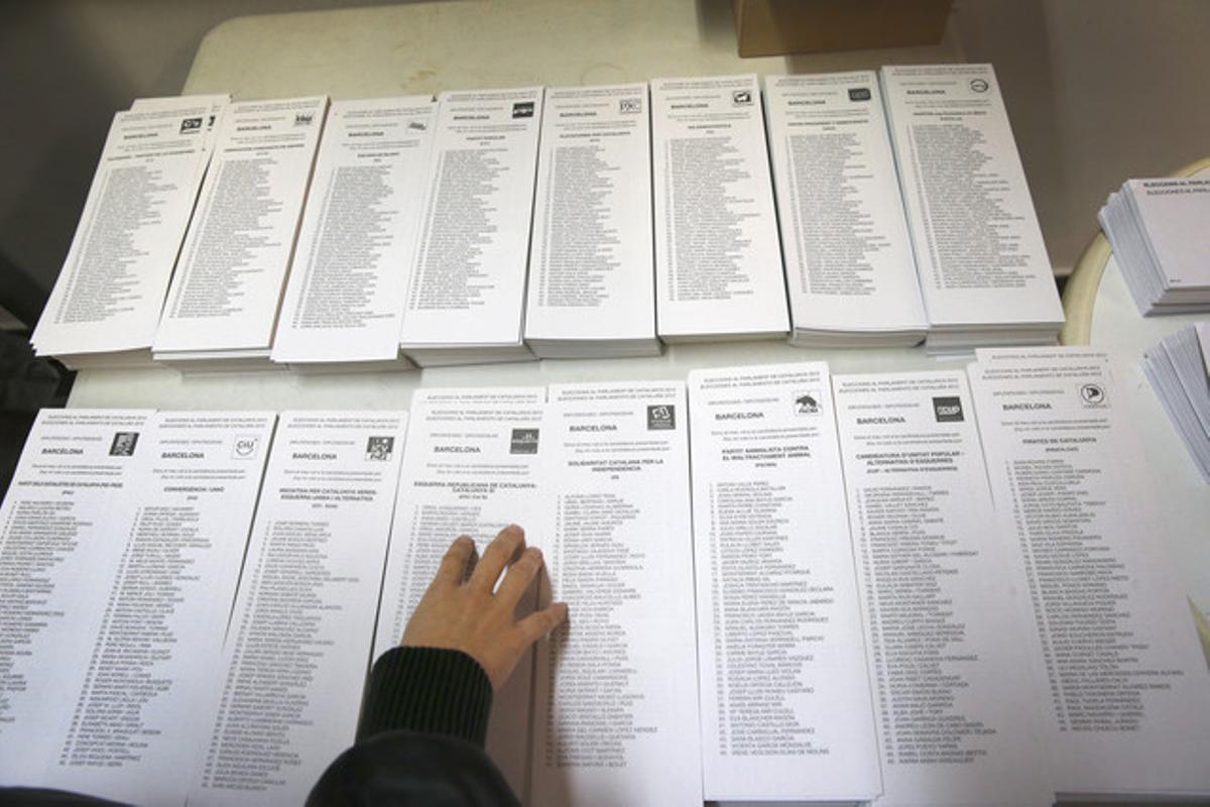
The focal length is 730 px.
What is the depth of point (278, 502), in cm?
53.1
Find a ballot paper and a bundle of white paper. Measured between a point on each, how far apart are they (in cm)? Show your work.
Ballot paper: pixel (476, 503), depth ≈ 51.8 cm
Bundle of white paper: pixel (968, 210), depth ≈ 58.7 cm
Gap across the image ≈ 44.3 cm
Depth gap = 58.7 − 51.8 = 6.9 cm
Distance = √(gap across the image² + depth gap²) = √(44.3² + 6.9²) = 44.8 cm
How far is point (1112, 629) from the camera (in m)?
0.455
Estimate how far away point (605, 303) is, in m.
0.577
